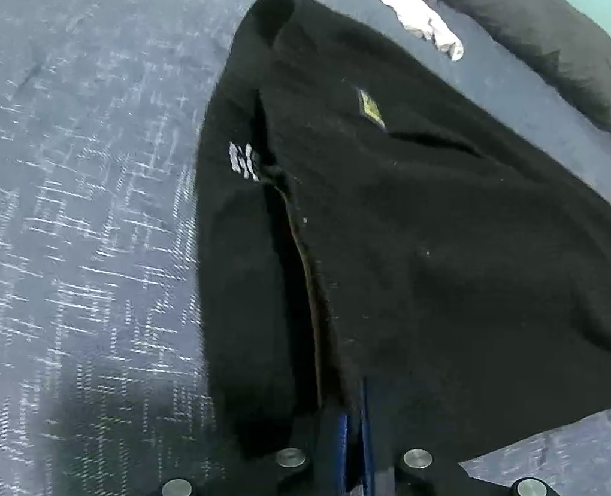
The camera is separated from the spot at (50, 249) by 13 centimetres.
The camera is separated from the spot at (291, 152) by 19 centimetres.
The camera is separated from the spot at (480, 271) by 21 centimetres.
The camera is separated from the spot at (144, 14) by 23 centimetres.
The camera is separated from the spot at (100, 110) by 17 centimetres.
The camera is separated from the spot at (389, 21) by 44 centimetres.
